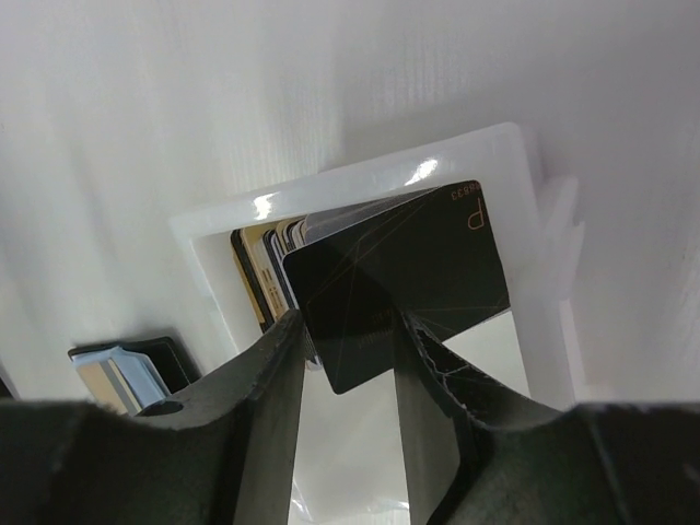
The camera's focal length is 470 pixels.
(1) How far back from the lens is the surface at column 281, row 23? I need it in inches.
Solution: 7.8
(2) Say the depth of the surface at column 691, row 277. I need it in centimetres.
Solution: 16.4
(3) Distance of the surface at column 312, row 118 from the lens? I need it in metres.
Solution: 0.210
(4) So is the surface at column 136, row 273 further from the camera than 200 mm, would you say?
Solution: yes
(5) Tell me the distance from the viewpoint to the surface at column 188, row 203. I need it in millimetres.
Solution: 271
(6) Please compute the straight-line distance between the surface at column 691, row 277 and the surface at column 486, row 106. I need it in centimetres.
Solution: 9.4
